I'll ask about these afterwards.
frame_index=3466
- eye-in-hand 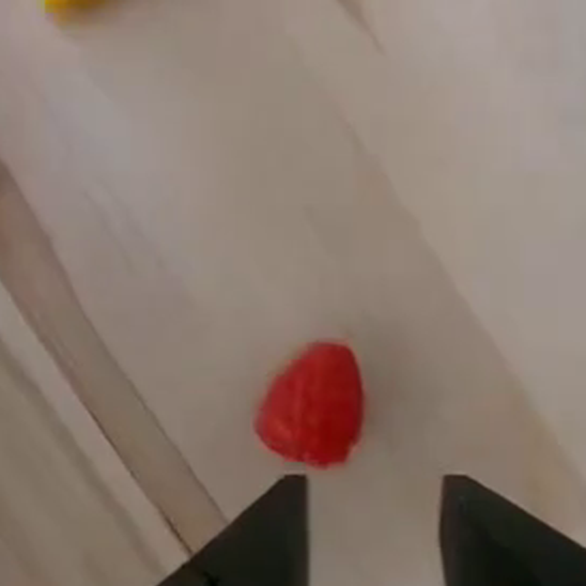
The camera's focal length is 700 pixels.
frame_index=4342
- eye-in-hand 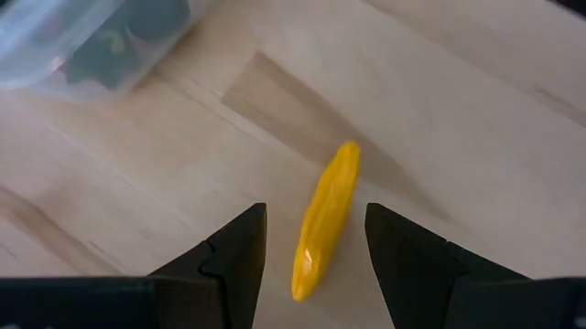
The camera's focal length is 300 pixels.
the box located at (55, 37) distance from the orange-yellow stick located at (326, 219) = 10 cm
